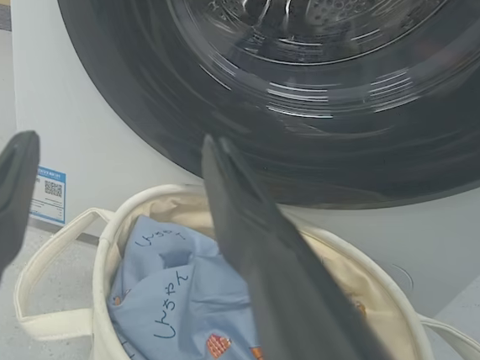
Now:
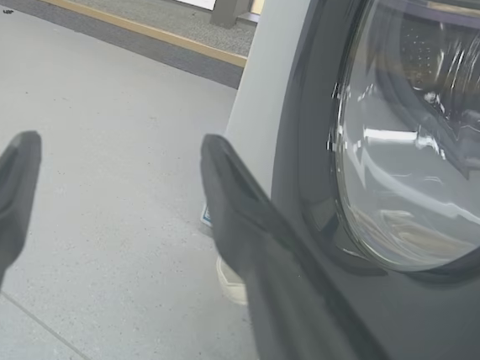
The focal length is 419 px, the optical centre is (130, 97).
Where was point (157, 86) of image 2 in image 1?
out of view
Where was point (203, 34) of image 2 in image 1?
out of view
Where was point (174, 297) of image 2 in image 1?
out of view
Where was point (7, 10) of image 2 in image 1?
out of view
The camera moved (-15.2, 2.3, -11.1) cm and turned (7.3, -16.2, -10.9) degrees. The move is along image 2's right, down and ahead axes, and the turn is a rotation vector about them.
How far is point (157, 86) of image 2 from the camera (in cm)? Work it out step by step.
Same point in image 1: out of view, so can't triangulate
Depth by eye ≈ 130.5 cm
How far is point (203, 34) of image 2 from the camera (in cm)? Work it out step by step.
Same point in image 1: out of view, so can't triangulate
Depth by eye ≈ 141.9 cm
